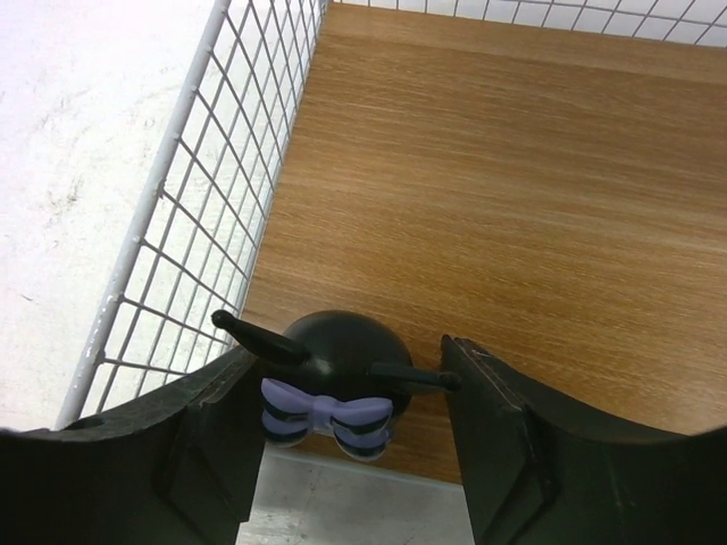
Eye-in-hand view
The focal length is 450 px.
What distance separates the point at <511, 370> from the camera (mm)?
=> The point at <511, 370> sits about 111mm away.
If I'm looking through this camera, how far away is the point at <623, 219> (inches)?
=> Maybe 6.6in.
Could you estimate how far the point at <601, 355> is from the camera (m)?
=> About 0.151m from the camera.
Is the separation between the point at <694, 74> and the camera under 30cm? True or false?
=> True.
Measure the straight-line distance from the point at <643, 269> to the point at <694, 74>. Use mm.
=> Roughly 93mm in a straight line.
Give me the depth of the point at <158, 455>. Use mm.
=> 73mm.
